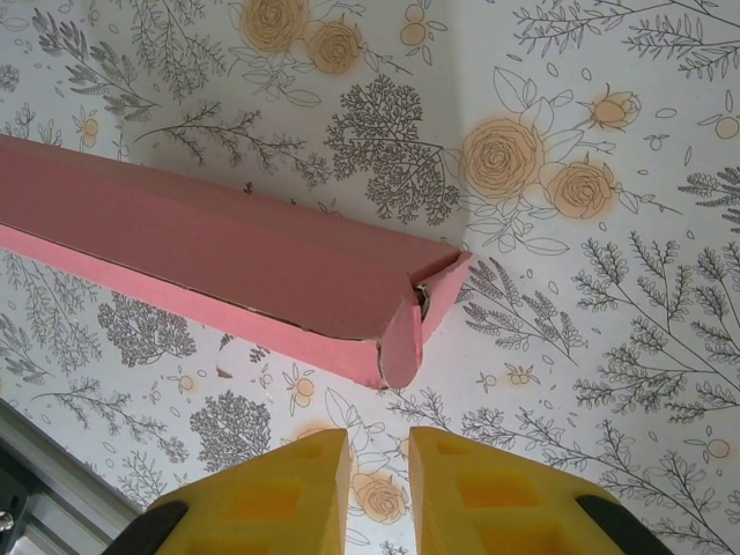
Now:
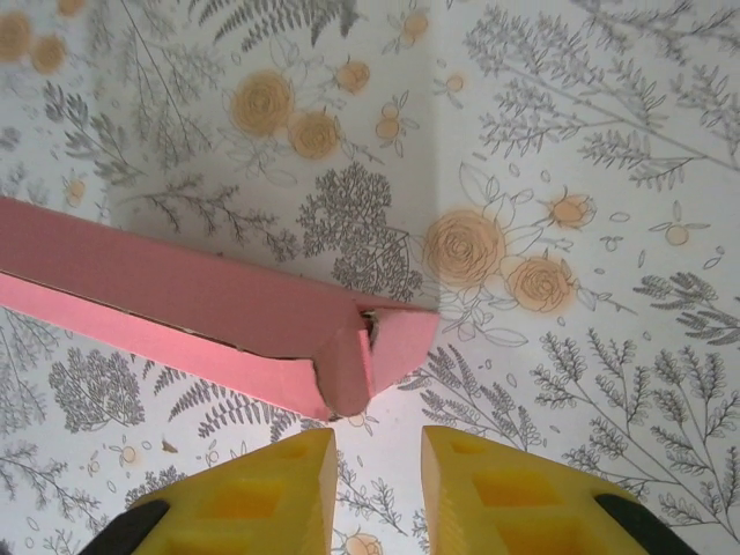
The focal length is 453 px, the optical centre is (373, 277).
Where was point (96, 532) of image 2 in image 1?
[168, 451]
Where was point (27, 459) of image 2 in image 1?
[92, 393]
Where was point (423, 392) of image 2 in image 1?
[466, 305]
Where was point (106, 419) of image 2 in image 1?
[160, 352]
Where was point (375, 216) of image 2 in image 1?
[406, 132]
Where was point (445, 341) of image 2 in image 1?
[486, 254]
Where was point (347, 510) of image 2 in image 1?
[399, 417]
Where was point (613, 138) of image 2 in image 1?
[661, 24]
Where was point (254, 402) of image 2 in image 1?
hidden
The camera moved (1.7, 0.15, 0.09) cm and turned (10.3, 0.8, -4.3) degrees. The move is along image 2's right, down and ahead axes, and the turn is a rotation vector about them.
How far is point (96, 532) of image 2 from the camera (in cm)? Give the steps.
In image 1: (168, 451)
Lens distortion: small
Corrected for the turn = (168, 451) rotated by (-10.3, -0.8, 4.3) degrees = (125, 536)
Parallax in x = 125 - 96 = 29 px
Pixels from centre = 125 - 373 = -248 px
Depth = (focal length * move right - pixels from centre * move ahead) / parallax = (453 * 1.7 - (-248) * 0.09) / 29 = (770.1 - (-22.32)) / 29 = 792.42 / 29 = 27.3 cm
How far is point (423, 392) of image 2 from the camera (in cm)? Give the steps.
In image 1: (466, 305)
Lens distortion: small
Corrected for the turn = (466, 305) rotated by (-10.3, -0.8, 4.3) degrees = (457, 395)
Parallax in x = 457 - 423 = 34 px
Pixels from centre = 457 - 373 = 84 px
Depth = (focal length * move right - pixels from centre * move ahead) / parallax = (453 * 1.7 - 84 * 0.09) / 34 = (770.1 - 7.56) / 34 = 762.54 / 34 = 22.4 cm
